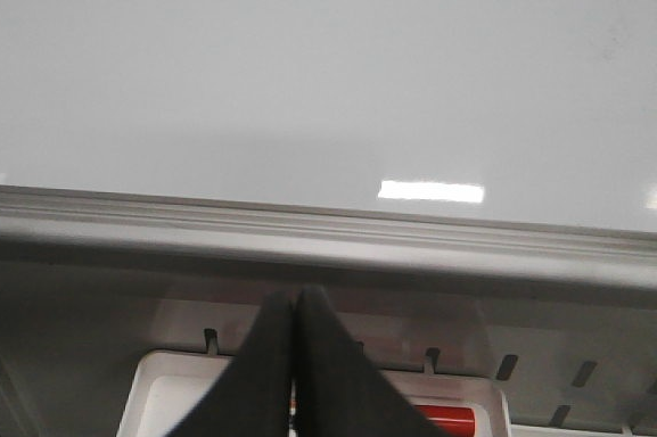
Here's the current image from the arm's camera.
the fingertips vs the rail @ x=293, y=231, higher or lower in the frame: Lower.
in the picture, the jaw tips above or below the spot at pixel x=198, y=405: Above.
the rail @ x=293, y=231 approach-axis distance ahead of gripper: 0.081m.
